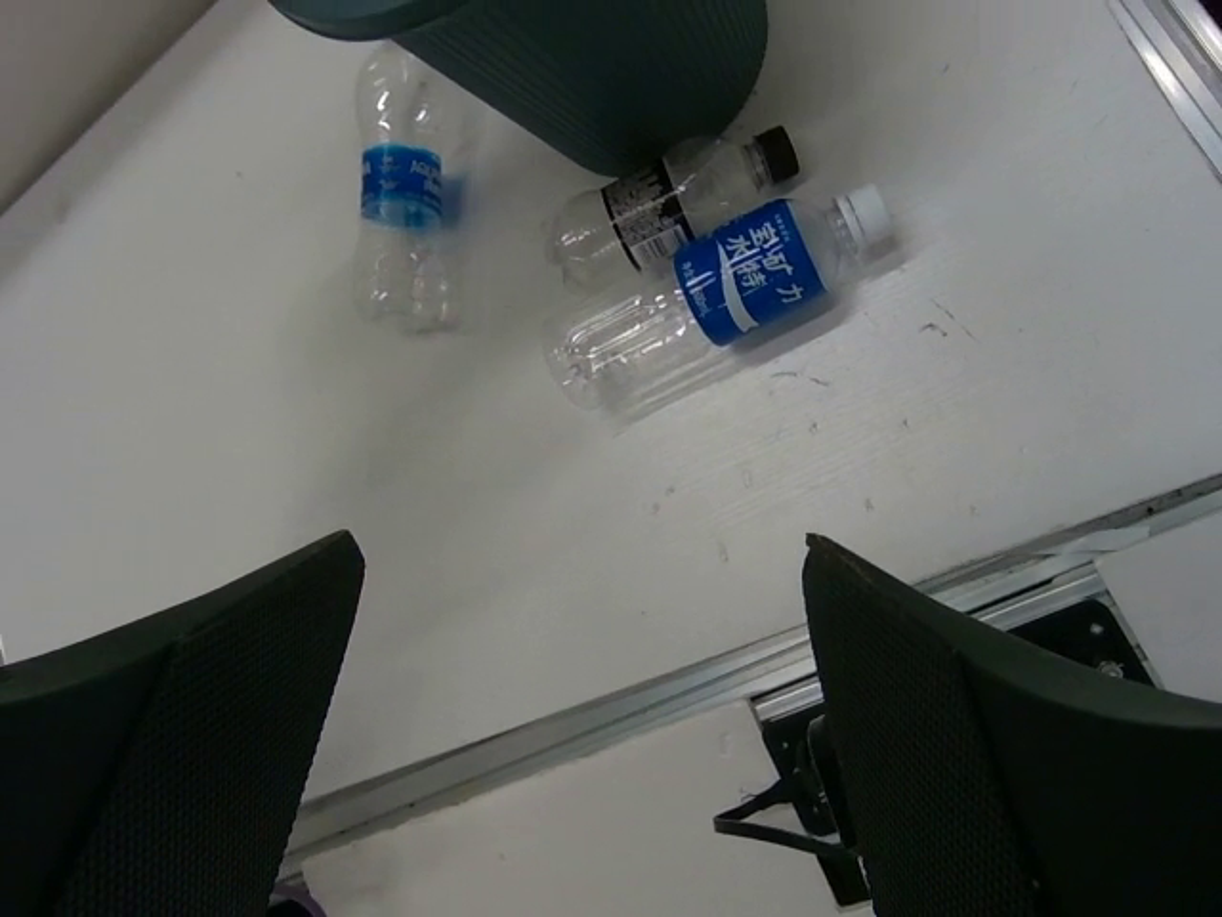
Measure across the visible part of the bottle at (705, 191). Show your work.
Physical span: about 15.3 cm
Opposite edges: (558, 265), (794, 147)
Span in the image = sqrt((794 - 558)^2 + (265 - 147)^2) = 264 px
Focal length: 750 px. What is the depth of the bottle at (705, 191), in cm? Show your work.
Distance = focal length * physical span / span in the image = 750 * 15.3 / 264 = 43.5 cm
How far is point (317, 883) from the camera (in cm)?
59.7
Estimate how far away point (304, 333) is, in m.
0.623
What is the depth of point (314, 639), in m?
0.128
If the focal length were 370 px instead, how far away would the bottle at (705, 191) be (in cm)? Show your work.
Distance = focal length * physical span / span in the image = 370 * 15.3 / 264 = 21.4 cm
